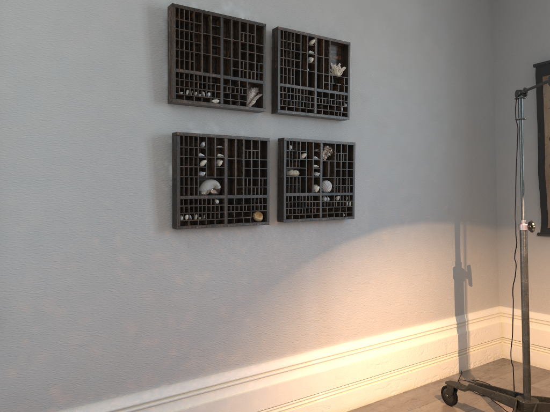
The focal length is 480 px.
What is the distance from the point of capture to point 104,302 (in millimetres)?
1910

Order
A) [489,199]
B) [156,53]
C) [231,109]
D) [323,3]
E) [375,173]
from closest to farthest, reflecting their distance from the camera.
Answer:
[156,53]
[231,109]
[323,3]
[375,173]
[489,199]

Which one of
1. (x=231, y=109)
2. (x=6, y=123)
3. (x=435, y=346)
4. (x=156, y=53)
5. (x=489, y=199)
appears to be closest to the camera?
(x=6, y=123)

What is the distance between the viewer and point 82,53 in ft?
6.16

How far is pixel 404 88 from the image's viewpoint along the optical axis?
2.90 meters

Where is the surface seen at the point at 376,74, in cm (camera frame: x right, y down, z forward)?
(59, -75, 277)

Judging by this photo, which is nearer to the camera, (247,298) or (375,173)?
(247,298)

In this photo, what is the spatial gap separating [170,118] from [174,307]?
823 millimetres

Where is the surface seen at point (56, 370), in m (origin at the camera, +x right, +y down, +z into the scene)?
(-0.83, 0.64, 1.81)

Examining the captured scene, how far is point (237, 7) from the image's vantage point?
2.27 metres

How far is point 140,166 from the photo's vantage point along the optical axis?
2.00 meters

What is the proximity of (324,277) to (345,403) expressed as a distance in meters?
0.69

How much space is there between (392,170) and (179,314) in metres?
1.51

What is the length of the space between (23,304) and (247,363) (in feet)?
3.37

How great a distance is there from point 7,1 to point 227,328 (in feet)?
5.22

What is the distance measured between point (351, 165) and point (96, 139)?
4.30ft

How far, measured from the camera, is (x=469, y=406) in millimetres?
2580

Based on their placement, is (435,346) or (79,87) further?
(435,346)

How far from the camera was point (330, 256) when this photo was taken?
8.40 ft

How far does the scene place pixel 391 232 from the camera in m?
2.82

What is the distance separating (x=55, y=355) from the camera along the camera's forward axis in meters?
1.81

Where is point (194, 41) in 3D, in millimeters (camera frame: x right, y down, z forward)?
(-350, -700, 2064)

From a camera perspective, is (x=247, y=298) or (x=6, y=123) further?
(x=247, y=298)
